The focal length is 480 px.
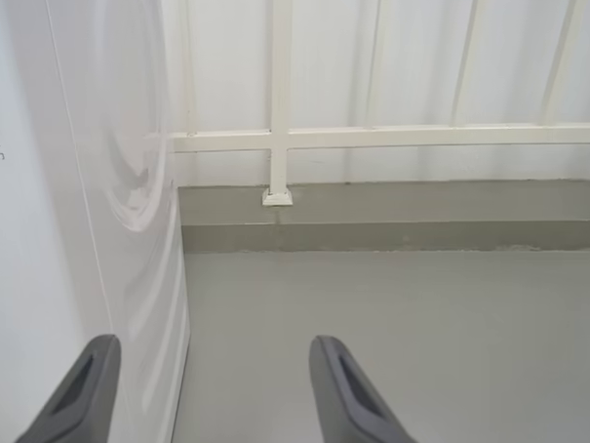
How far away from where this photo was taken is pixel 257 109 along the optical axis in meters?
1.23

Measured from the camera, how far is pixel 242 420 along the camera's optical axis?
2.192 feet

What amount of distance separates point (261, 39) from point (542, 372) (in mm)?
888

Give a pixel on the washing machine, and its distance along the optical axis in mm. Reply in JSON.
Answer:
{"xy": [34, 263], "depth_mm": 268}

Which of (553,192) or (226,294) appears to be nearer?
(226,294)

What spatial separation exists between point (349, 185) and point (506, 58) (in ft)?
1.42

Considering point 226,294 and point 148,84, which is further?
point 226,294

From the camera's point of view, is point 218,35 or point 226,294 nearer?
point 226,294

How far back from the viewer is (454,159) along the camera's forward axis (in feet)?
4.54

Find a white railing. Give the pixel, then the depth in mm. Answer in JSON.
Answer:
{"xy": [453, 136], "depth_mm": 1249}

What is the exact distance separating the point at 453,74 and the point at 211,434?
1.01 metres

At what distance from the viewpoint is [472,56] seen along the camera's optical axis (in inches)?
47.55

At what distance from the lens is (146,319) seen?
47.7 cm

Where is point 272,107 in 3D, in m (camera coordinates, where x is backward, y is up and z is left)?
(-1.182, 0.259, 0.063)

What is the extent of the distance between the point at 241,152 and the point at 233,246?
0.866 feet

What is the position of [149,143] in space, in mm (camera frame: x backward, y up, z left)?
(-513, 84, 157)

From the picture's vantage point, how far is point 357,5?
3.940 feet

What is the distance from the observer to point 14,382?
0.993 feet

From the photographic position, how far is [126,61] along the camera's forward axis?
16.89 inches
